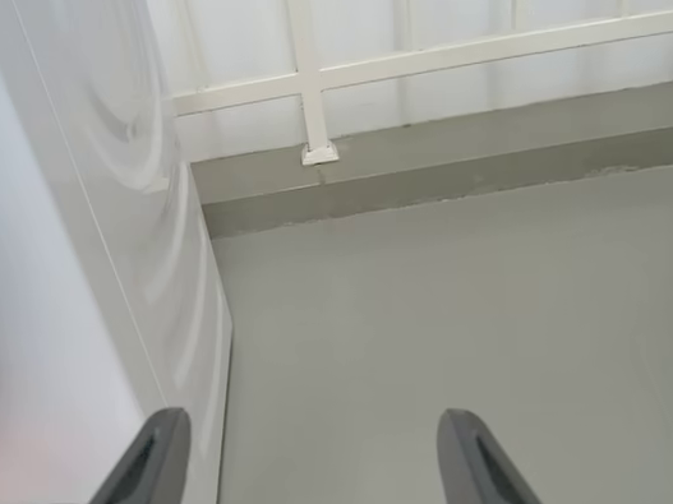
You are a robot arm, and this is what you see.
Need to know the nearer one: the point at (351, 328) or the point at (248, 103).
point at (351, 328)
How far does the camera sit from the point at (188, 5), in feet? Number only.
4.3
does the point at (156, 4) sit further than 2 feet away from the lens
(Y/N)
Y
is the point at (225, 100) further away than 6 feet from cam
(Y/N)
N
